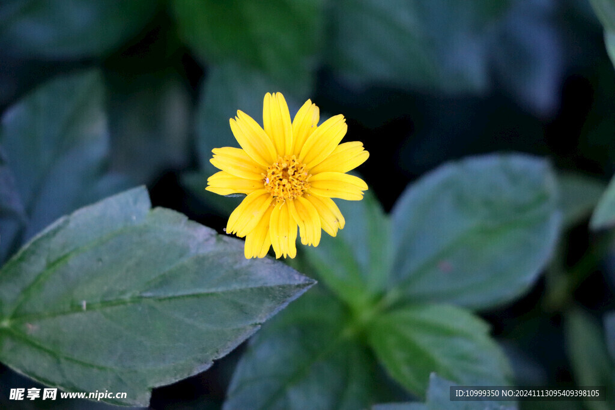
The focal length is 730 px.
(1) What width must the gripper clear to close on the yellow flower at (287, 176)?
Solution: approx. 0.026m
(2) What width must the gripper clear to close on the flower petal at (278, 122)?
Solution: approx. 0.004m
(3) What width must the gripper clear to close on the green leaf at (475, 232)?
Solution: approx. 0.031m
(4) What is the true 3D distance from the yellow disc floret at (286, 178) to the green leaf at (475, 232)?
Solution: approx. 0.052m
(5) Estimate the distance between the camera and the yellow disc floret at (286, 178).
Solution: approx. 0.120m
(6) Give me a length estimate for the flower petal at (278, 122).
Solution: approx. 0.010m
